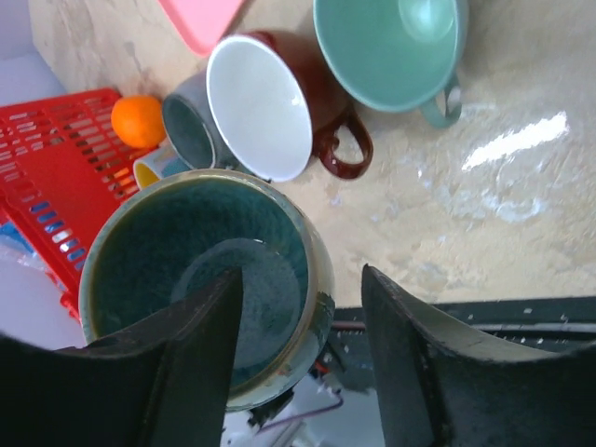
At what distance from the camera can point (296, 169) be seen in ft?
0.917

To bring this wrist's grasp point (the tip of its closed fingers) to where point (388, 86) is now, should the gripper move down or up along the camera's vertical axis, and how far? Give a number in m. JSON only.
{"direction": "up", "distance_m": 0.107}

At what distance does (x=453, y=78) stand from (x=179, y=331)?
221 mm

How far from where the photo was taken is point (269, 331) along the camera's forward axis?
158 millimetres

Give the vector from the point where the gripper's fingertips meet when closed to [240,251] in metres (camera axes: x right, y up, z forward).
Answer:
(-0.029, 0.007, 0.021)

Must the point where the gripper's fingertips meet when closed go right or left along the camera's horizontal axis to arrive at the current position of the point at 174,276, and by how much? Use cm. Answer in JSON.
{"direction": "left", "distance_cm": 5.9}

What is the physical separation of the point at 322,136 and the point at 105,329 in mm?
181

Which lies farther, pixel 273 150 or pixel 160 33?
pixel 160 33

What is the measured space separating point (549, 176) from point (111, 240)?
259 mm

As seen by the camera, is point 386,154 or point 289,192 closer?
point 386,154

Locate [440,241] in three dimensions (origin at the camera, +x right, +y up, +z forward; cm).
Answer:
(12.1, -1.1, 32.9)

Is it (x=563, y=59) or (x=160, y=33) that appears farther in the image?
(x=160, y=33)

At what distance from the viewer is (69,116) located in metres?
0.542

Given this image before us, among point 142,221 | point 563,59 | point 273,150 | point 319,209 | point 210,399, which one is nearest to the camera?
point 210,399

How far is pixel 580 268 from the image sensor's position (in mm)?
258

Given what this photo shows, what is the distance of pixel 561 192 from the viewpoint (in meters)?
0.239

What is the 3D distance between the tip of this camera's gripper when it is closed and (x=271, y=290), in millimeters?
21

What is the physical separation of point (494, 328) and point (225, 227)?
28.9 cm

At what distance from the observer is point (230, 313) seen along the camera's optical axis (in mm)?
117

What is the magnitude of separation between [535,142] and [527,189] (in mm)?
34

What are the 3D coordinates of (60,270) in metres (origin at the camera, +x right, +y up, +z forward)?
(-0.316, -0.053, 0.468)

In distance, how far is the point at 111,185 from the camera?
1.788 ft

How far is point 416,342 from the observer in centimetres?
7.4

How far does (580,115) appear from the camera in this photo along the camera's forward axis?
0.210 meters

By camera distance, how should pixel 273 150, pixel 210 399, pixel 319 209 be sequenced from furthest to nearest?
pixel 319 209 → pixel 273 150 → pixel 210 399

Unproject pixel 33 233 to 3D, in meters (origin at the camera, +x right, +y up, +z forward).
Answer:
(-0.348, -0.005, 0.462)

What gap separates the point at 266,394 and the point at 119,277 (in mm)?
78
